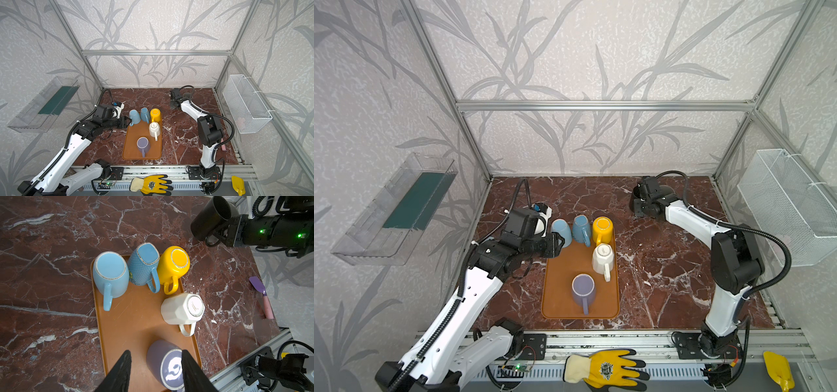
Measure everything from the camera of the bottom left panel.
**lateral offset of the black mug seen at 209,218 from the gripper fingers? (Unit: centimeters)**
16.4 to the right

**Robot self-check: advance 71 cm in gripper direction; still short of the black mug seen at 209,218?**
nope

